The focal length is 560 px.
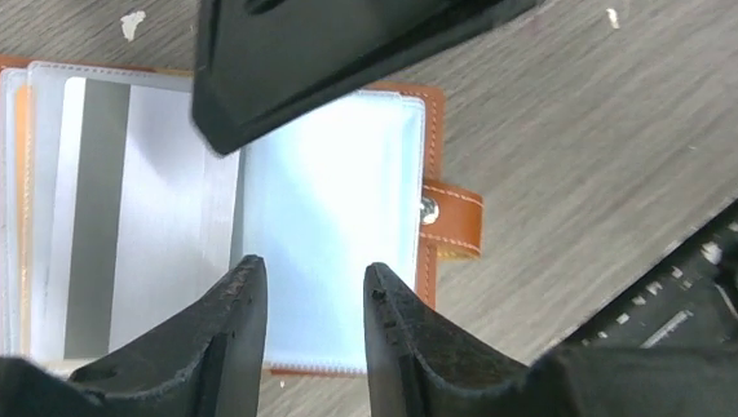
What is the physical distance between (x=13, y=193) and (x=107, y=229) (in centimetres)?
3.0

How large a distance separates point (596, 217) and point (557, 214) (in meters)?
0.02

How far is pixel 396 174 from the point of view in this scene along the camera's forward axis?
18.9 centimetres

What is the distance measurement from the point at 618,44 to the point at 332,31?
0.17m

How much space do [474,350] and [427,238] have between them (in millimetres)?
110

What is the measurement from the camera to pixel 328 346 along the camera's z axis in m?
0.19

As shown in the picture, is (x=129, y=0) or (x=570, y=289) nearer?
(x=129, y=0)

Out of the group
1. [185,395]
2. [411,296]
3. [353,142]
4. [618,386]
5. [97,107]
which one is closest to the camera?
[618,386]

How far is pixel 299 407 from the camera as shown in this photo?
0.20m

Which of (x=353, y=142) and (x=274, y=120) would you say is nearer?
(x=274, y=120)

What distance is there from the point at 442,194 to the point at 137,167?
10.1cm

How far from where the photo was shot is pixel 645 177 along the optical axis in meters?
0.24

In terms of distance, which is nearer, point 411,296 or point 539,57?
point 411,296

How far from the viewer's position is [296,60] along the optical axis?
4.38 inches

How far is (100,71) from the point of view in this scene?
0.16 m

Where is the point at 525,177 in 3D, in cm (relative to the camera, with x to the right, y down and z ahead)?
(6.1, -1.2, 22.5)

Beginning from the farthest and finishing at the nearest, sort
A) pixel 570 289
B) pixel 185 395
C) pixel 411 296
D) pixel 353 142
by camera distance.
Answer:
pixel 570 289, pixel 353 142, pixel 411 296, pixel 185 395

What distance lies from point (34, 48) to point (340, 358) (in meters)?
0.14

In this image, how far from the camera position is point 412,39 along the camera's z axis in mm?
101

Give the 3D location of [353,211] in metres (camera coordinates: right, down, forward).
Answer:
(-0.006, 0.001, 0.187)

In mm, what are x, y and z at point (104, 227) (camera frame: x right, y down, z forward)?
(-80, 6, 162)

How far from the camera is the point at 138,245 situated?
165 millimetres

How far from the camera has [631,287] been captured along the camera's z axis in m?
0.24
